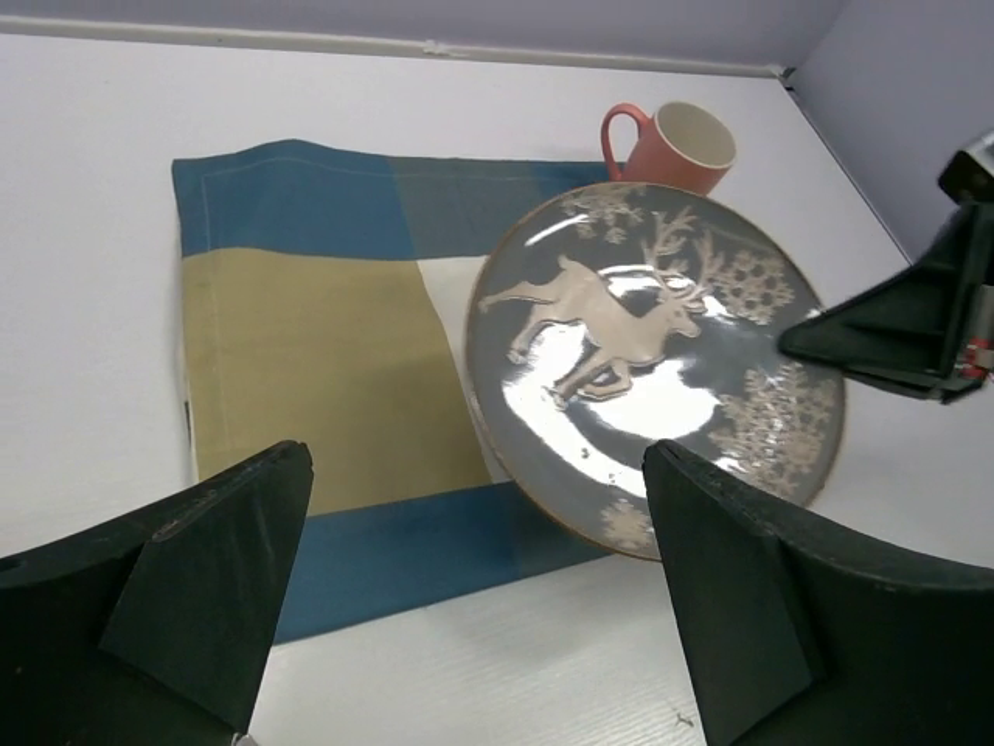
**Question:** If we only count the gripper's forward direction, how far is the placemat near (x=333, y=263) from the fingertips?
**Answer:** approximately 0.275 metres

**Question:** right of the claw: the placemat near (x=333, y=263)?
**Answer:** no

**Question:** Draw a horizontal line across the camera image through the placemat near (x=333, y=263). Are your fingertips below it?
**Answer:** yes

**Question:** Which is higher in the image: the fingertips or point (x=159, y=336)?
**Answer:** point (x=159, y=336)

